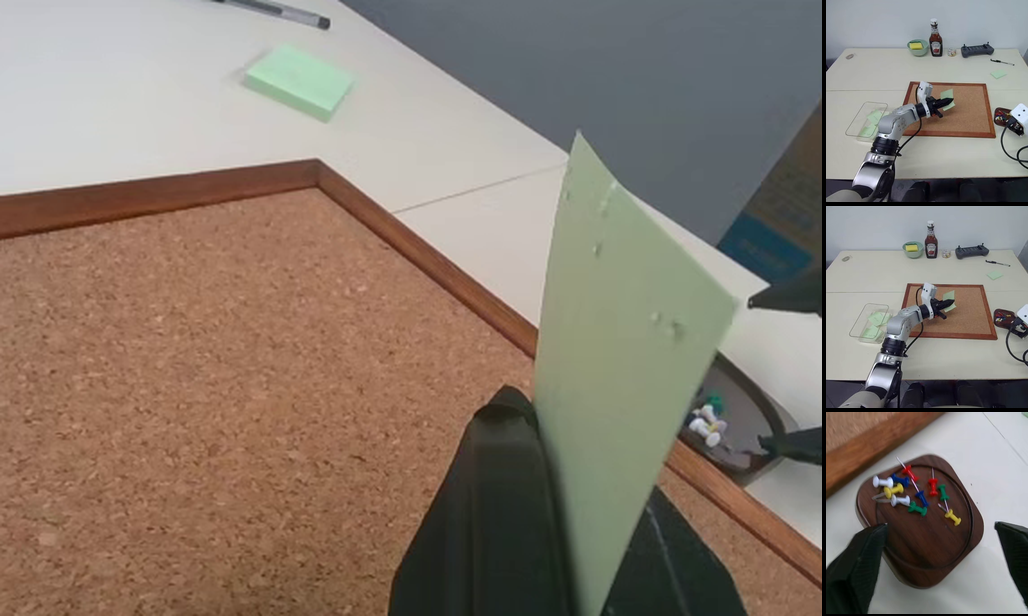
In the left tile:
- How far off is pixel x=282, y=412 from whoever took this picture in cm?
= 20.2
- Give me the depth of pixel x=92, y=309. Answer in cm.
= 20.9
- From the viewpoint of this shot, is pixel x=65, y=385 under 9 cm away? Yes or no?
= No.
